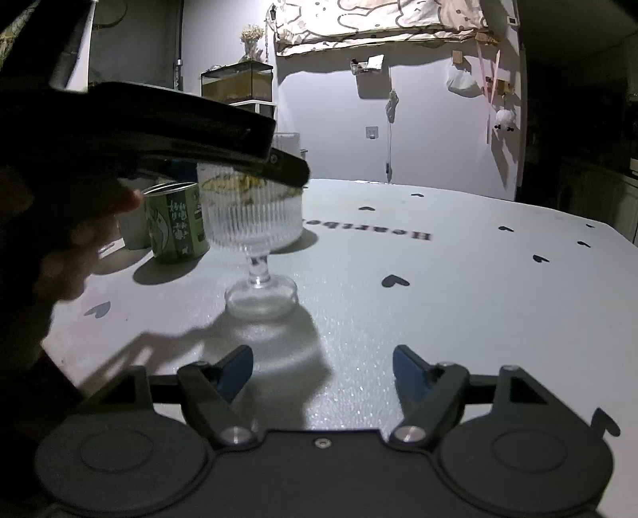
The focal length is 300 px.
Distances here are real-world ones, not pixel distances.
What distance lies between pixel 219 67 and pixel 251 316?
135.5 centimetres

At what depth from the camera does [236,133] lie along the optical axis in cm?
9.5

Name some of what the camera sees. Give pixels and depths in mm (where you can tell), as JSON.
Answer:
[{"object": "ribbed glass goblet", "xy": [255, 223]}, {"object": "tabletop", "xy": [439, 279], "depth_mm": 253}]

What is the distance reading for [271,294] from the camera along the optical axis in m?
0.23

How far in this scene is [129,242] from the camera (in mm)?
329

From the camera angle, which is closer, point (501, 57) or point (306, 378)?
point (306, 378)

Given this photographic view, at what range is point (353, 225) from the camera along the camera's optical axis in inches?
15.29

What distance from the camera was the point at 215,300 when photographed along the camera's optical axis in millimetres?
228

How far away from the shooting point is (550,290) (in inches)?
8.90

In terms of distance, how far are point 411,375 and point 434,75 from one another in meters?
1.24

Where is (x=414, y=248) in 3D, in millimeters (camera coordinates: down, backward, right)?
(-30, -316, 97)

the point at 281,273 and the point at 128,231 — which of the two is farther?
the point at 128,231

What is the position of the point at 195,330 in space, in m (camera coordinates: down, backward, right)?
(0.038, -0.192, -0.091)

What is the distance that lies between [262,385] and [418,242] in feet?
0.82

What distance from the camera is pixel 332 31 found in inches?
36.65

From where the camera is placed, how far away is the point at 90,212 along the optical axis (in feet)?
0.34

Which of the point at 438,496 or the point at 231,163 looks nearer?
the point at 438,496

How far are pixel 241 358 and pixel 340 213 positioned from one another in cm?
35.4
